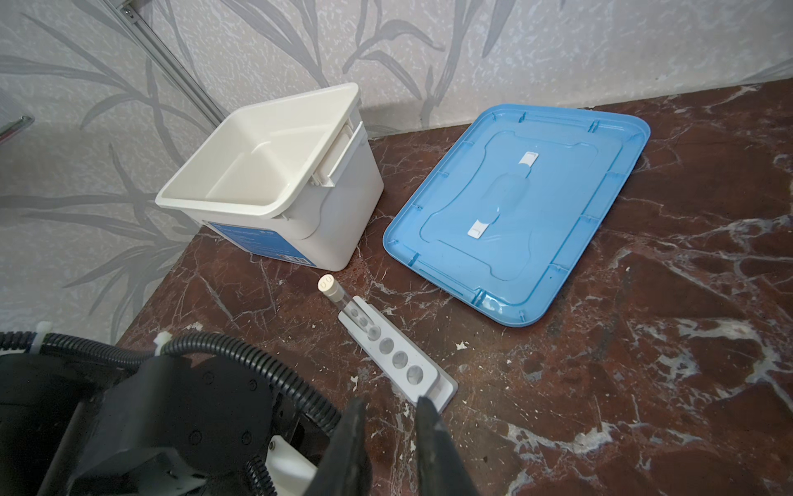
jaw tips to the white rack at x=395, y=356 forward along the gripper's pointing direction	15.8 centimetres
the white-capped tube at x=339, y=296 L/R of the gripper	left
the white-capped tube at x=339, y=296 ahead of fingertips along the gripper's pointing direction	14.1 centimetres
